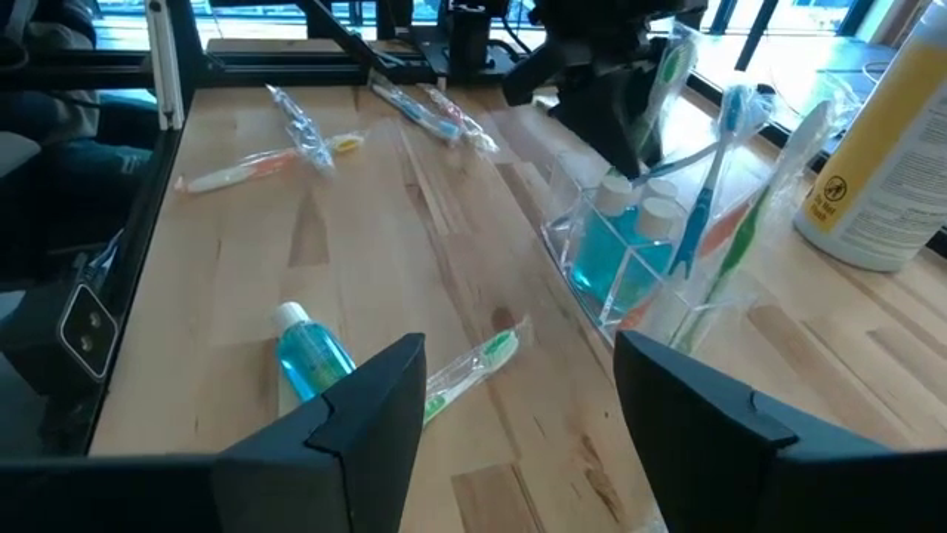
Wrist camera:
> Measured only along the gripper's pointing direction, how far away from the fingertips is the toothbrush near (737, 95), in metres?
0.210
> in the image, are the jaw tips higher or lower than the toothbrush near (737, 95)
lower
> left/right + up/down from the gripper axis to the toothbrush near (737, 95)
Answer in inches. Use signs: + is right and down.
[5.6, -2.0]
